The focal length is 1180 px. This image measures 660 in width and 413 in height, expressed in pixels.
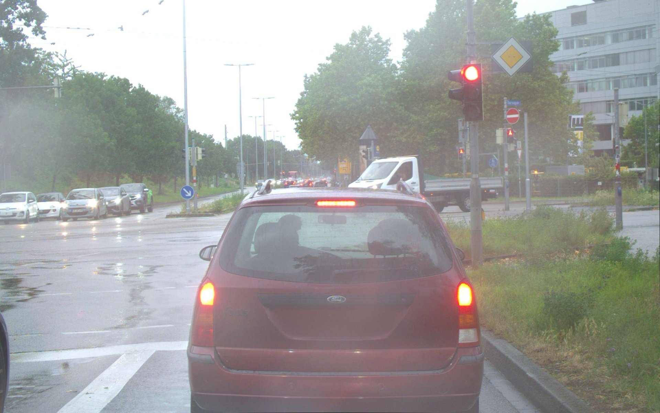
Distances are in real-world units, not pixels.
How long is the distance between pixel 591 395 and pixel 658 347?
156cm

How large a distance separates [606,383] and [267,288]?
307cm

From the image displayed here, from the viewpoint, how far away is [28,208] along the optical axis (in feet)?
176

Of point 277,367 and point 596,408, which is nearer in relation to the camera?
point 277,367

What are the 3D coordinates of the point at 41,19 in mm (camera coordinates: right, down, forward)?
(-16387, -10428, 67499)

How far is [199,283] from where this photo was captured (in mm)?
6134

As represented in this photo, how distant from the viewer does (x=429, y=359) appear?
6085 millimetres

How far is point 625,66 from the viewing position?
7.00m

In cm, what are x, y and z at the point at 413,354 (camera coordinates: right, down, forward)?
(44, 78, 608)

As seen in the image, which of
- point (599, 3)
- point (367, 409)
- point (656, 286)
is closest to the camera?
point (367, 409)

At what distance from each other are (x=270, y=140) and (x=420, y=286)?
1082 mm

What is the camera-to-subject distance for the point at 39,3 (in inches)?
2585

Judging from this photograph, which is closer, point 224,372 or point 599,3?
point 224,372

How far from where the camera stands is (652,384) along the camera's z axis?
7.68 meters

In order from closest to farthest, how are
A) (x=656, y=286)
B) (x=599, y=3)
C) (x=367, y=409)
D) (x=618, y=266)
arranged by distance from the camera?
(x=367, y=409) → (x=599, y=3) → (x=656, y=286) → (x=618, y=266)

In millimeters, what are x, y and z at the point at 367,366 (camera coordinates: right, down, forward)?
(205, 837, 6049)

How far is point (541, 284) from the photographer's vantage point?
1317cm

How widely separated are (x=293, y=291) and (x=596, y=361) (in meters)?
3.54

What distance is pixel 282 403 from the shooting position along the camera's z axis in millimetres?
6045

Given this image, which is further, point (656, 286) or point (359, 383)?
point (656, 286)

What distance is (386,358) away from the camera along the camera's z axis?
6.11 metres

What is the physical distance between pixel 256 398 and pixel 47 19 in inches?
2456

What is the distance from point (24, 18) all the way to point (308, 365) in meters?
64.0
